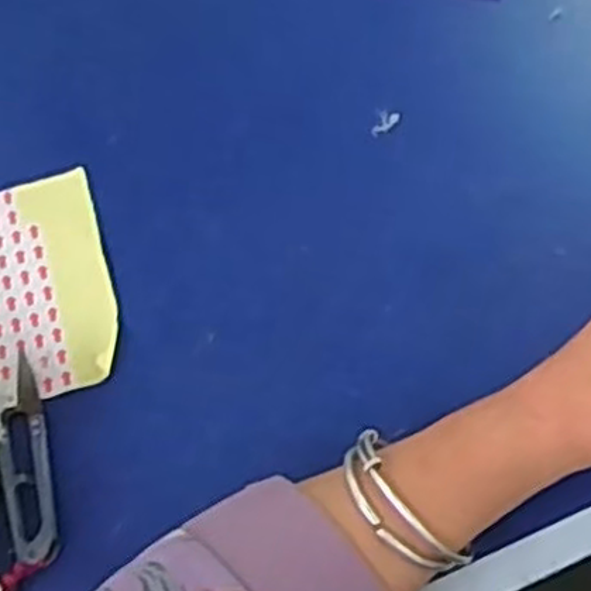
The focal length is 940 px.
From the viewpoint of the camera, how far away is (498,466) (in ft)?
1.195

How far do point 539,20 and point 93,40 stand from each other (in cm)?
24.6

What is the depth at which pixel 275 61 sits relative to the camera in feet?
1.730

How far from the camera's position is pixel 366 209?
1.595ft

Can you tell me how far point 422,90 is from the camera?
0.515 meters

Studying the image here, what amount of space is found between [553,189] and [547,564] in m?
0.193

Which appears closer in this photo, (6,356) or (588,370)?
(588,370)

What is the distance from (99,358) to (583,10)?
322mm

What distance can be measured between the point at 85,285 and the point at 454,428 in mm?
209

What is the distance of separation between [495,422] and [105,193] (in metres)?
0.248

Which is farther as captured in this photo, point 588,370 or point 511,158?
point 511,158

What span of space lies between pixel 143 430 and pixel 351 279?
0.124 m

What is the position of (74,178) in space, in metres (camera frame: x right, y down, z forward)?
(-0.113, -0.059, 0.515)

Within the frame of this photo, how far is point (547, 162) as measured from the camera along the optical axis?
0.485 metres

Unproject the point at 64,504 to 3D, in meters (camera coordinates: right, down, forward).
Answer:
(-0.104, 0.096, 0.436)

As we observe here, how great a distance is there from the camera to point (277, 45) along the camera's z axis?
53.1cm

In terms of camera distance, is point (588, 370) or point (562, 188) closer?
point (588, 370)

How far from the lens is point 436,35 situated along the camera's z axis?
0.530 metres

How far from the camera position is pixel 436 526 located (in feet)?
1.175

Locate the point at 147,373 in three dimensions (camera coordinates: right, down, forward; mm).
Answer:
(-69, 38, 457)

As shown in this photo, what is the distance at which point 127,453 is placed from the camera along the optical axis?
441mm
